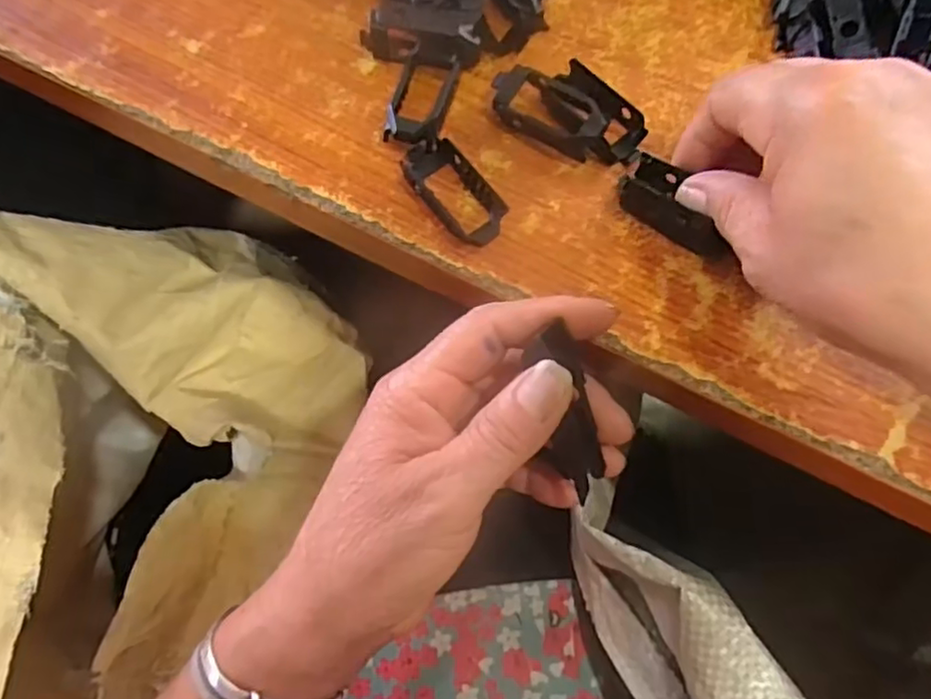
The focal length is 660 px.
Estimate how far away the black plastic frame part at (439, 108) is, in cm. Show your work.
Edge pixels: (459, 63), (383, 141)
Physical size ≈ 4.6 cm
Size in pixels = √((459 - 383)² + (141 - 63)²) = 109 px
Depth = focal length · physical size / size in pixels = 660 · 4.6 / 109 = 27.9 cm
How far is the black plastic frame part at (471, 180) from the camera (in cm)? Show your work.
Edge pixels: (414, 144), (496, 237)
Physical size ≈ 5.0 cm
Size in pixels = √((496 - 414)² + (237 - 144)²) = 124 px
Depth = focal length · physical size / size in pixels = 660 · 5.0 / 124 = 26.6 cm
